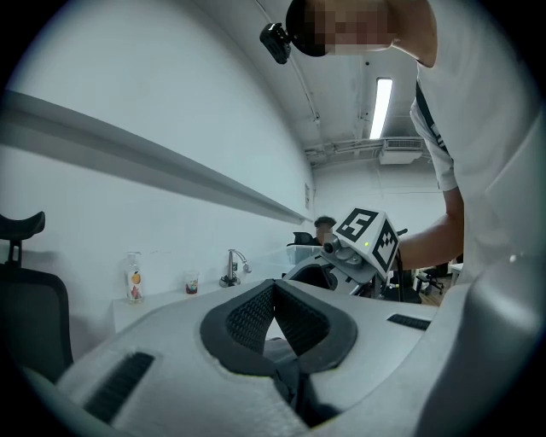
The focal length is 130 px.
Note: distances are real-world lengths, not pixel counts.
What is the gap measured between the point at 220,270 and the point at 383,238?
1024 millimetres

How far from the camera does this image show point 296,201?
206.9 cm

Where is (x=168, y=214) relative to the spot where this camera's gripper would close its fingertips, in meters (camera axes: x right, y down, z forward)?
(-0.594, -0.063, 0.502)

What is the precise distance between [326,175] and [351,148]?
36.81 inches

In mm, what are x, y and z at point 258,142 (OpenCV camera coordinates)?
(-134, -725, 1166)

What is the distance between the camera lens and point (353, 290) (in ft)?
0.399

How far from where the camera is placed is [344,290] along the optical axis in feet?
0.420

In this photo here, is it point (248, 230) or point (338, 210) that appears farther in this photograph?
point (338, 210)

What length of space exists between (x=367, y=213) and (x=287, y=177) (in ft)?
5.613

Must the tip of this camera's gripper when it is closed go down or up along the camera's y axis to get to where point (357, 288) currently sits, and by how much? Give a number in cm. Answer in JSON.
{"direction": "down", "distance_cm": 3.0}

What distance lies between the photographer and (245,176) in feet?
3.204

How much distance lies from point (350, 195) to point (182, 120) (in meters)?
3.405

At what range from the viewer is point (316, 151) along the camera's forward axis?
275.8 cm

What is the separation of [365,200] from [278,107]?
2.750 metres

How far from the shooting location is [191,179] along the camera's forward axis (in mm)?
741

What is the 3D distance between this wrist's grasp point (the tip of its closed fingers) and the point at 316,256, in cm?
12.9

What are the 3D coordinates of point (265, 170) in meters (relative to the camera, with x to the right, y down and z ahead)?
(-0.069, -0.468, 1.259)

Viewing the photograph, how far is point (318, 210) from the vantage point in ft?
10.648

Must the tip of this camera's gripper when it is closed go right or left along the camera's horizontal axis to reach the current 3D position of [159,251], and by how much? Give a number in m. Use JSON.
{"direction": "left", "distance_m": 0.621}

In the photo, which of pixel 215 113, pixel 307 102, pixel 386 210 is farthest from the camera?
pixel 386 210

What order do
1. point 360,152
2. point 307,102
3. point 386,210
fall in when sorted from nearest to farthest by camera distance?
point 307,102, point 386,210, point 360,152

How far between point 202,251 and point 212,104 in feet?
3.317

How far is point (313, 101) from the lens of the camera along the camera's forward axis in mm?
1713

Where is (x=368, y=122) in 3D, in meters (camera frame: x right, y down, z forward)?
(1.891, -1.863, 1.862)

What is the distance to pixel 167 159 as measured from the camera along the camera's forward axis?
1.814 ft

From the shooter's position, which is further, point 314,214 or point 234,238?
point 314,214
